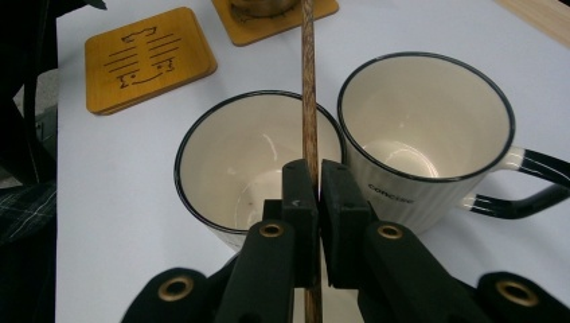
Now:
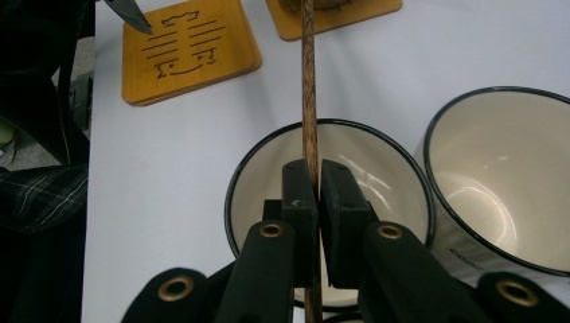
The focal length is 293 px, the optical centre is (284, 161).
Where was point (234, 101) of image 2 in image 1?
[193, 102]
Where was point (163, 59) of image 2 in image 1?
[124, 71]
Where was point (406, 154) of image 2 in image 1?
[323, 110]
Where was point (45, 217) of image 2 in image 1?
[14, 231]
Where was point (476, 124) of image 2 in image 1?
[386, 87]
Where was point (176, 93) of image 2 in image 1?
[139, 100]
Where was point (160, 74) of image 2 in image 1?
[123, 85]
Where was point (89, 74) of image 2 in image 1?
[57, 106]
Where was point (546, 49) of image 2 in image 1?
[459, 34]
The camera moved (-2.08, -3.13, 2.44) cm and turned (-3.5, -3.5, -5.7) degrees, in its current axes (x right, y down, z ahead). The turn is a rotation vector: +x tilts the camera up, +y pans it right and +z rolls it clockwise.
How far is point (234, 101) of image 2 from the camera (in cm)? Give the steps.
Match in image 1: (193, 102)
Lens distortion: small
With the camera's turn undone = (193, 102) rotated by (3.5, 3.5, 5.7) degrees = (218, 76)
Parallax in y = 76 - 101 = -25 px
Pixels from centre = 76 - 161 = -85 px
Depth = (focal length · move down - pixels from centre · move ahead) / parallax = (293 · (-3.13) - (-85) · 2.44) / (-25) = (-917.09 - (-207.4)) / (-25) = -709.69 / (-25) = 28.4 cm
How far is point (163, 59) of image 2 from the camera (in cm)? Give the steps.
Match in image 1: (124, 71)
Lens distortion: small
With the camera's turn undone = (124, 71) rotated by (3.5, 3.5, 5.7) degrees = (154, 39)
Parallax in y = 39 - 59 = -20 px
Pixels from centre = 39 - 161 = -122 px
Depth = (focal length · move down - pixels from centre · move ahead) / parallax = (293 · (-3.13) - (-122) · 2.44) / (-20) = (-917.09 - (-297.68)) / (-20) = -619.41 / (-20) = 31.0 cm
